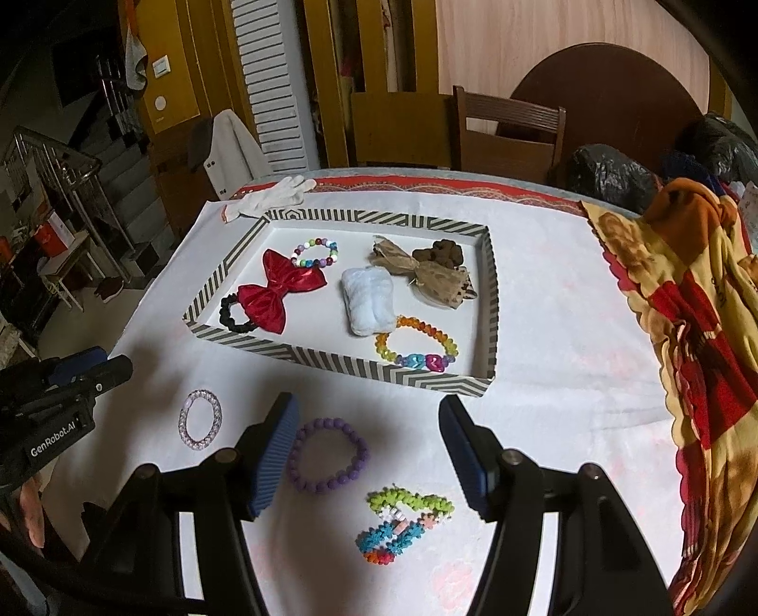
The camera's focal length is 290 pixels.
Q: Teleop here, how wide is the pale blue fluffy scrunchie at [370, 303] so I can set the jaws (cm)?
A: 4.8 cm
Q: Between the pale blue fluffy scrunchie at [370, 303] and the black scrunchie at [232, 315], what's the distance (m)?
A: 0.177 m
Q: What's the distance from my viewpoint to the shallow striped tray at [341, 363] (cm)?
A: 25.1 cm
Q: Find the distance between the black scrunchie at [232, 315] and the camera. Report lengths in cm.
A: 32.9 cm
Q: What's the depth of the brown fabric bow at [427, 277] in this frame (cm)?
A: 30.2 cm
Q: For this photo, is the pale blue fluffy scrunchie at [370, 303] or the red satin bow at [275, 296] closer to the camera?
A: the pale blue fluffy scrunchie
